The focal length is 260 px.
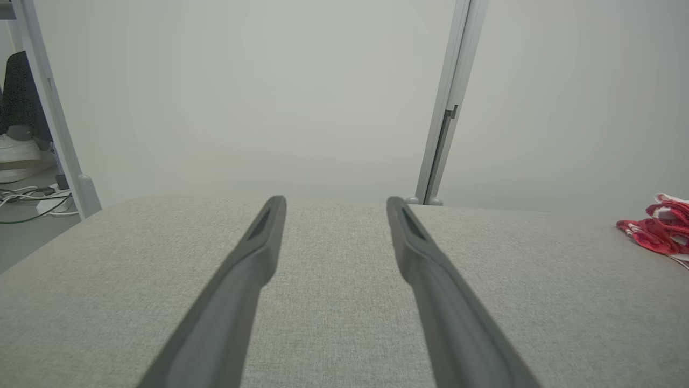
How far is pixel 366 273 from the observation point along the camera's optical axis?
0.947 feet

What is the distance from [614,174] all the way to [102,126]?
145.4cm

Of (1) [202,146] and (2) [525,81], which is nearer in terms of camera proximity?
(2) [525,81]

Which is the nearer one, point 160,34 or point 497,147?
point 160,34

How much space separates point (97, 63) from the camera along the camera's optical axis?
0.633 meters

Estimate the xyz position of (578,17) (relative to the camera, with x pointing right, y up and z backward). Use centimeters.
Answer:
(53.3, 38.0, -56.8)

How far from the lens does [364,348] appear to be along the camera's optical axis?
213 millimetres

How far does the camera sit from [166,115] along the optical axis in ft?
2.257

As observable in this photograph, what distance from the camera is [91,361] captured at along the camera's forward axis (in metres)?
0.190

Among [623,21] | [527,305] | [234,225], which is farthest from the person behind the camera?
[623,21]

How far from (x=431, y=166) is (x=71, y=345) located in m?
0.739

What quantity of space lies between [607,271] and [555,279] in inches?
3.48

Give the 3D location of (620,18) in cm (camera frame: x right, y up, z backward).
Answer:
(63.6, 38.3, -56.3)

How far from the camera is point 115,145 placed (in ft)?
2.390

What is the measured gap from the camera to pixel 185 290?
25.9cm

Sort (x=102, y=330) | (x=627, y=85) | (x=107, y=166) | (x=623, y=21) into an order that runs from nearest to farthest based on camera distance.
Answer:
(x=102, y=330) < (x=623, y=21) < (x=627, y=85) < (x=107, y=166)

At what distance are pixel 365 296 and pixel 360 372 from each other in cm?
7.0

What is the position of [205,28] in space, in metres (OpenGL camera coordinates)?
(-0.318, 0.363, -0.598)

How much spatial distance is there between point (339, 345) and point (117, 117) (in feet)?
2.737

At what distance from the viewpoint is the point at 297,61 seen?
626 mm

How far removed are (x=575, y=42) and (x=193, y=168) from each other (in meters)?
1.026

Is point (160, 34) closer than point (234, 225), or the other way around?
point (234, 225)

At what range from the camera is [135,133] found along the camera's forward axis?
71.1cm
